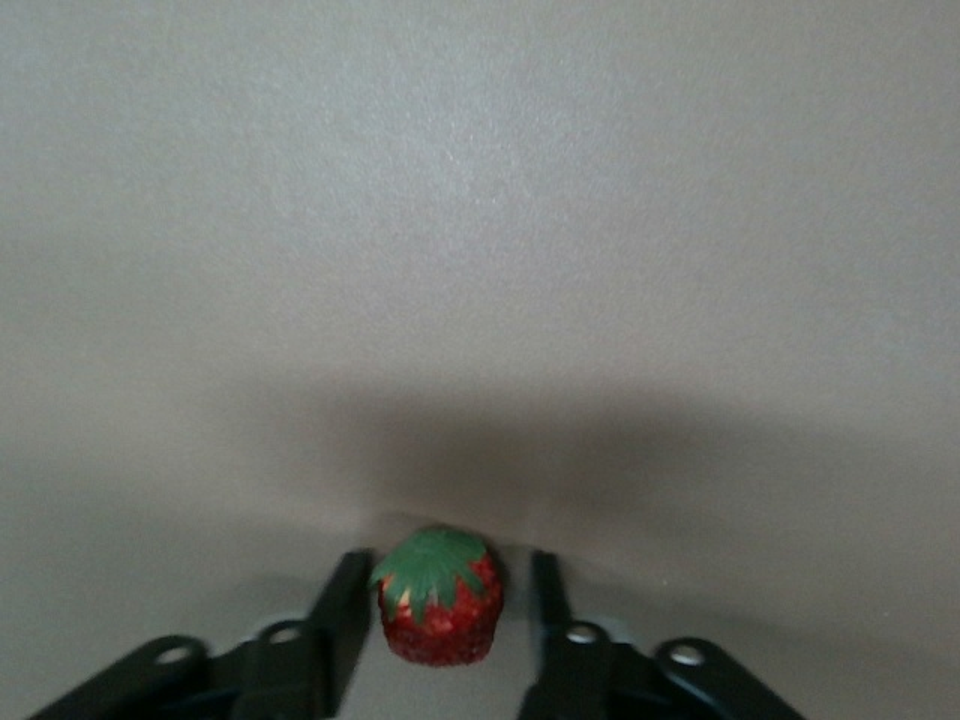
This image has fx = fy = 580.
**Question:** How much is the width of the strawberry in centimetres?
**Answer:** 3.0 centimetres.

